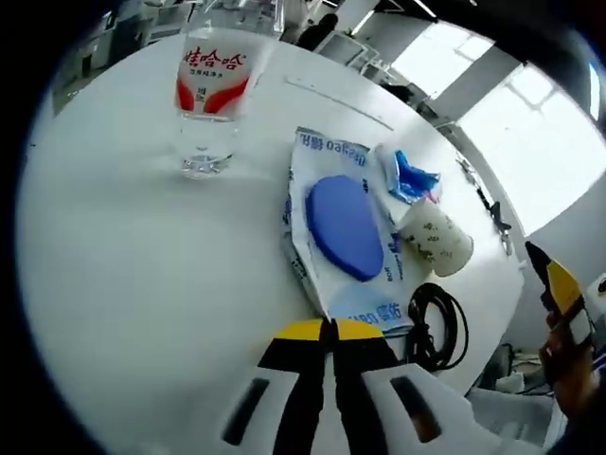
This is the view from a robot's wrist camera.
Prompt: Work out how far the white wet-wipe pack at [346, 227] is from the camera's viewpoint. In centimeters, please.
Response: 17.2 cm

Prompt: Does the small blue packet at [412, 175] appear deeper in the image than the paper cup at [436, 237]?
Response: yes

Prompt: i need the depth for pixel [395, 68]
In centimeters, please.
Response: 272.5 cm

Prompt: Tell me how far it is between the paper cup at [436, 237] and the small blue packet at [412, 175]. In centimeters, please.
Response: 14.7 cm

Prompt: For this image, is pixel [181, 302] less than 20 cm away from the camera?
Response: yes

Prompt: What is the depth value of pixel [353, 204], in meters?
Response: 0.191 m

